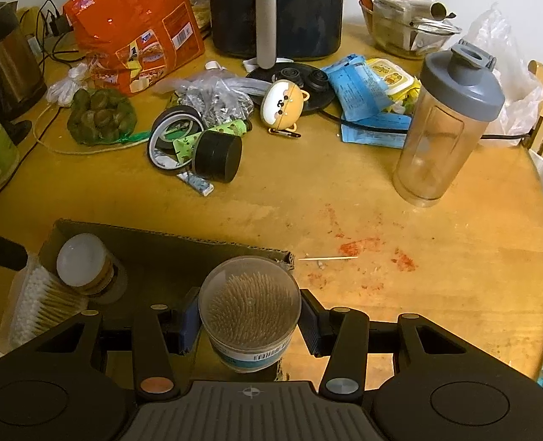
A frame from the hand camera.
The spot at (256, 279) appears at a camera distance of 13cm.
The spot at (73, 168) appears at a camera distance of 40cm.
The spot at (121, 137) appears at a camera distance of 42cm.
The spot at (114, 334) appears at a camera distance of 8cm.
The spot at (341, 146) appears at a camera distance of 41cm.
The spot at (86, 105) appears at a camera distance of 41cm.
